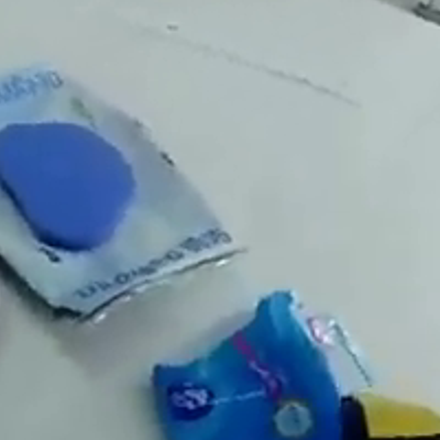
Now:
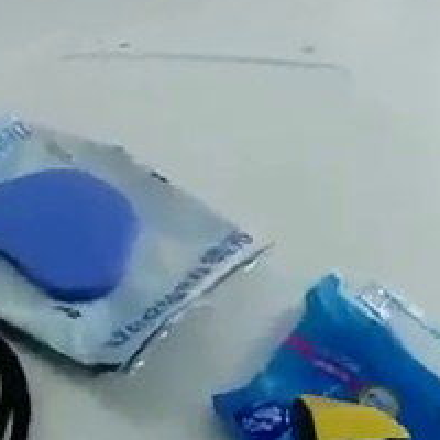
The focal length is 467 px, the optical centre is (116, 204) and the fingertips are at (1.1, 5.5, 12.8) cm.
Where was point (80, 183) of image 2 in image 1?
[93, 144]
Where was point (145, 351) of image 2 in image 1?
[107, 308]
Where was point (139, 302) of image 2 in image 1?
[115, 265]
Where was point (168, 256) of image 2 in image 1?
[152, 232]
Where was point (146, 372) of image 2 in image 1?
[103, 328]
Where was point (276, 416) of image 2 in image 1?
[202, 399]
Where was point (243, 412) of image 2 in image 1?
[175, 387]
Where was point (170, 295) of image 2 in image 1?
[143, 267]
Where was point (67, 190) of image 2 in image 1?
[80, 146]
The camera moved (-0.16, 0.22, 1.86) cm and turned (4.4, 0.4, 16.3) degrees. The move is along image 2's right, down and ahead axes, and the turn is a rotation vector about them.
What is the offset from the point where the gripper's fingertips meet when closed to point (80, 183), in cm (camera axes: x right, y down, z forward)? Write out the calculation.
Match in image 1: (93, 144)
Lens distortion: small
Without the rotation = (93, 144) rotated by (-4.4, -0.4, -16.3) degrees = (79, 189)
Shift in y = 189 - 183 = 6 px, too small to triangulate
Depth by eye: about 27.5 cm
Right of the camera = (x - centre x) * depth / focal length = (80 - 116) * 27.5 / 467 = -2.1 cm
Down from the camera = (y - centre y) * depth / focal length = (183 - 204) * 27.5 / 467 = -1.2 cm
Offset = (right, down, depth) - fingertips = (-2.1, -1.2, 27.5) - (1.1, 5.5, 12.8) = (-3.2, -6.7, 14.7) cm
Between the fingers? no
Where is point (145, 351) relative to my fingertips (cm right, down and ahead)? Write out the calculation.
Match in image 1: (107, 308)
Lens distortion: small
Without the rotation = (107, 308) rotated by (-4.4, -0.4, -16.3) degrees = (139, 345)
Shift in x = 139 - 145 = -6 px, too small to triangulate
Depth by eye: about 16.6 cm
Right of the camera: about 1.0 cm
Down from the camera: about 5.4 cm
Offset = (right, down, depth) - fingertips = (1.0, 5.4, 16.6) - (1.1, 5.5, 12.8) = (-0.1, -0.1, 3.8) cm
Between the fingers? no
